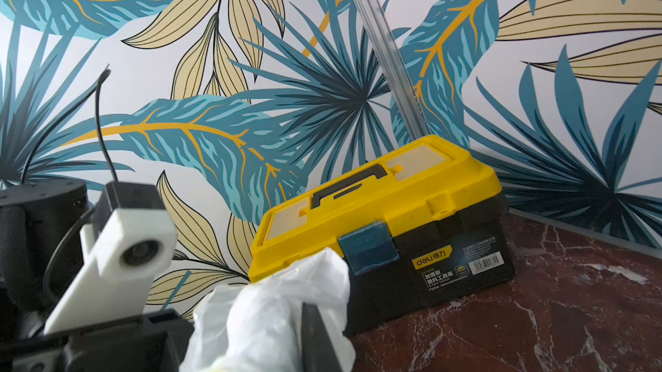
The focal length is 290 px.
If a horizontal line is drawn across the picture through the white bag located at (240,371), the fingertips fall above it.
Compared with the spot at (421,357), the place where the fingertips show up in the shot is higher.
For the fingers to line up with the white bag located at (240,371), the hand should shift 1.1cm to the left.
